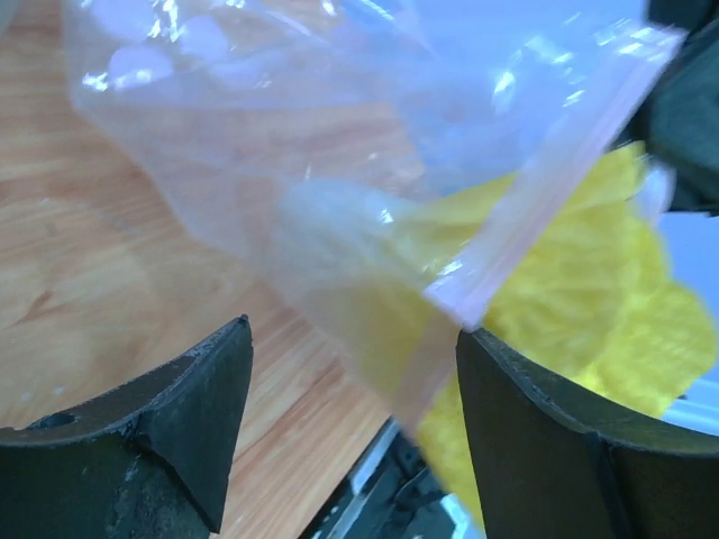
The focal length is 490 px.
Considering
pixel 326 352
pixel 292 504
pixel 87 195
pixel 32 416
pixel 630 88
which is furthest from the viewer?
pixel 326 352

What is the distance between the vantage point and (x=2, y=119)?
0.882 feet

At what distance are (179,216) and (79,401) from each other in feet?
0.451

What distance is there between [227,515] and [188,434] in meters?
0.233

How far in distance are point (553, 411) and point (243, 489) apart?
26.7cm

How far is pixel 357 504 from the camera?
36.5cm

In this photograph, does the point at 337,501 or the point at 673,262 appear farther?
the point at 673,262

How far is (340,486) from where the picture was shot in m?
0.360

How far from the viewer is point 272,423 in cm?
33.3

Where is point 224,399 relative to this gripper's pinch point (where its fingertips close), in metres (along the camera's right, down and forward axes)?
(-0.031, 0.012, -0.035)

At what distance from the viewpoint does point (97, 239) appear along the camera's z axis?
0.286 m

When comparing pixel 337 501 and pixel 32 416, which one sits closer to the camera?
pixel 32 416

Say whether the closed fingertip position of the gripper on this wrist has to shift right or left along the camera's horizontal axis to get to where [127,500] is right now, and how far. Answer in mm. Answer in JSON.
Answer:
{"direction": "left", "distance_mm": 31}

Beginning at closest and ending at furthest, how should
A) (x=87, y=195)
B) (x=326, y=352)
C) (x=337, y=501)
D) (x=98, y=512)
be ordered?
(x=98, y=512) → (x=87, y=195) → (x=337, y=501) → (x=326, y=352)

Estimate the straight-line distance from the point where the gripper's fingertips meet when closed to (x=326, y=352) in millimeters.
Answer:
254

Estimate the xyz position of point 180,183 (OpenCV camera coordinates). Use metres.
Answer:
(-0.121, -0.058, 0.327)

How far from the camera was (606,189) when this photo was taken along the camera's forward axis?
128mm

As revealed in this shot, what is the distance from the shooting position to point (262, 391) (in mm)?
336

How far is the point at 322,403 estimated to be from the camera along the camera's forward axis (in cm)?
37.5

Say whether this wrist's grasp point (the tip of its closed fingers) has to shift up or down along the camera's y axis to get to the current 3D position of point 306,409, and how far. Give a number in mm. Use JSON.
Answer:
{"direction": "down", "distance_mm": 85}

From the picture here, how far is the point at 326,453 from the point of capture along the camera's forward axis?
0.359 m

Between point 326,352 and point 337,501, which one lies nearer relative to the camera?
point 337,501

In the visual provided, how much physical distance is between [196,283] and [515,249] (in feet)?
0.819

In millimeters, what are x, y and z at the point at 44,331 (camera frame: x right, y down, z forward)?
(-163, 32, 248)

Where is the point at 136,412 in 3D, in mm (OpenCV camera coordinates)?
(-36, 23, 78)

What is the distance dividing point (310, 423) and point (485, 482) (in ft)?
0.854

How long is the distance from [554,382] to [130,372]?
0.247m
